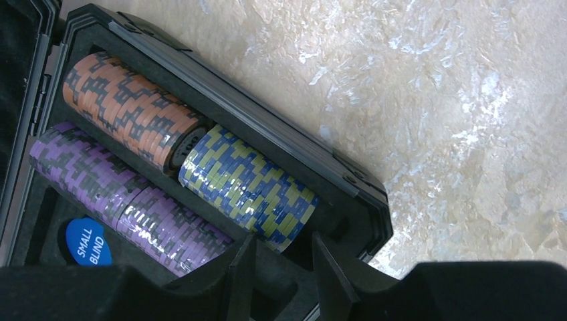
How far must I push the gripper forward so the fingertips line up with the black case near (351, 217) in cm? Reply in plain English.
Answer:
About 0.7 centimeters along the axis.
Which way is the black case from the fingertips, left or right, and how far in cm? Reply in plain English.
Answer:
3.4 centimeters to the right or so.
